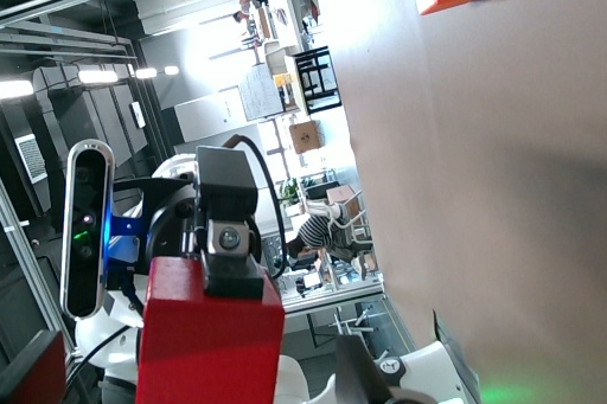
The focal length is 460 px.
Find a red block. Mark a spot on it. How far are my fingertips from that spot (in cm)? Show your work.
Where the fingertips would meet: at (205, 344), depth ≈ 16.4 cm
Red block: at (210, 350), depth ≈ 21.6 cm
Forward = object depth - fingertip depth = 21.6 - 16.4 = 5.2 cm
Right of the fingertips ≈ -0.1 cm
Down from the fingertips ≈ 2.2 cm
Straight-line distance = sqrt(forward^2 + right^2 + down^2) = sqrt(5.2^2 + (-0.1)^2 + 2.2^2) = 5.6 cm
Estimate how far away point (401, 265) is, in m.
1.113
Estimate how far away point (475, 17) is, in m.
0.449
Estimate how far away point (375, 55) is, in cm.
86.7
